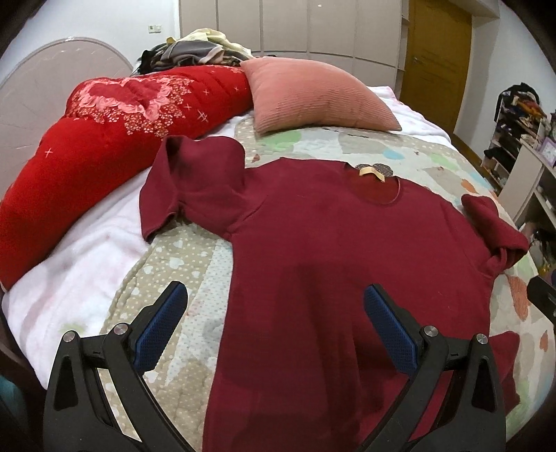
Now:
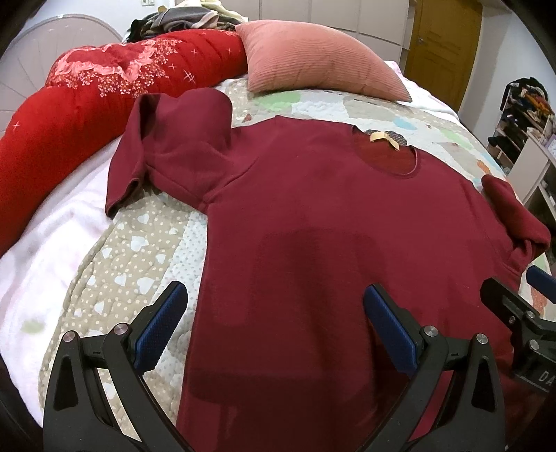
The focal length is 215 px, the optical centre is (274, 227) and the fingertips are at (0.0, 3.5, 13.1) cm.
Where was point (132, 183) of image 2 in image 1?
[169, 216]
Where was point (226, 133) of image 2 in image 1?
[241, 176]
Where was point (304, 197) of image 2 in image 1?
[305, 228]
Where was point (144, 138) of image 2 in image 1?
[171, 176]
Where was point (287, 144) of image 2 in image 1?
[290, 185]
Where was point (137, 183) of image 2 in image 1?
[173, 216]
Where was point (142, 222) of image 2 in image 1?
[177, 247]
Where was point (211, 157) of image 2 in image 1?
[232, 197]
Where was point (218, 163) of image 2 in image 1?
[237, 201]
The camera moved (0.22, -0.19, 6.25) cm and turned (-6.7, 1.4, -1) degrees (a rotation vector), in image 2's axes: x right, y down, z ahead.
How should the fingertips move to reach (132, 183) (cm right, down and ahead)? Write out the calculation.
Match in image 1: (169, 216)
Lens distortion: too large to triangulate
Estimated depth: about 17.0 cm
Right of the camera: about -13.6 cm
Down from the camera: about -4.3 cm
From the fingertips = (right, down, depth) - fingertips = (-13.6, -4.3, 17.0) - (0.0, 3.5, 13.1) = (-13.6, -7.8, 3.9) cm
Between the fingers? no
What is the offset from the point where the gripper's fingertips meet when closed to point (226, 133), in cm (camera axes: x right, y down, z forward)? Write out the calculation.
Match in image 1: (241, 176)
Lens distortion: too large to triangulate
Estimated depth: about 22.2 cm
Right of the camera: about -5.5 cm
Down from the camera: about -10.6 cm
From the fingertips = (right, down, depth) - fingertips = (-5.5, -10.6, 22.2) - (0.0, 3.5, 13.1) = (-5.5, -14.1, 9.1) cm
Between the fingers? no
